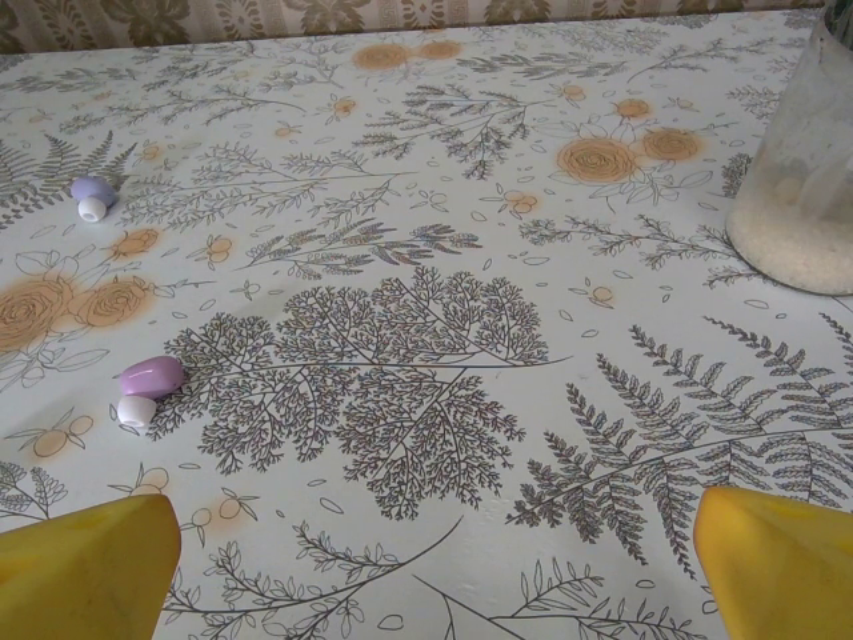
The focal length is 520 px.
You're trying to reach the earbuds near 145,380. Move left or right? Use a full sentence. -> Relative to my fingers, the earbuds near 145,380 are on my left.
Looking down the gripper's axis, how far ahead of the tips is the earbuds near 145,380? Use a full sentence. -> To be level with the earbuds near 145,380, the gripper must still advance 9.1 centimeters.
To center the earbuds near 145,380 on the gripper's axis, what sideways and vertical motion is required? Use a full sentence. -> The alignment correction needed for the earbuds near 145,380 in the gripper's own frame is 10.3 centimeters to the left and 2.7 centimeters down.
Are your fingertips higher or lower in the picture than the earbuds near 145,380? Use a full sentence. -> In the picture, the fingertips appear lower than the earbuds near 145,380.
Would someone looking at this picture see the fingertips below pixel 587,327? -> Yes.
